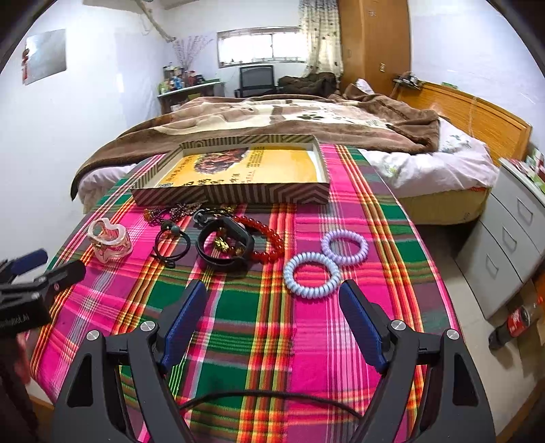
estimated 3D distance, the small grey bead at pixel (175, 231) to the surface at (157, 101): 250.4 centimeters.
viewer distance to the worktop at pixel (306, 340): 15.1 centimeters.
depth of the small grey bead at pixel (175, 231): 24.9 centimeters.
